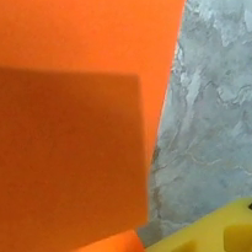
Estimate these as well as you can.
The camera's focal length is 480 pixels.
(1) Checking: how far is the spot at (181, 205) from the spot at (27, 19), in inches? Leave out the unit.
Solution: 3.4
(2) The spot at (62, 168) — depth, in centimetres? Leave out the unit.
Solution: 8.2
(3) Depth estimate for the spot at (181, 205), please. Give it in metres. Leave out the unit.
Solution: 0.139
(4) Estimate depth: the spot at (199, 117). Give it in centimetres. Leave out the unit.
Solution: 13.1
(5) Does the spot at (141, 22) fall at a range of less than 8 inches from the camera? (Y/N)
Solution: Y
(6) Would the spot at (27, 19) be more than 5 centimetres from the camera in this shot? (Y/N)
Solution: Y
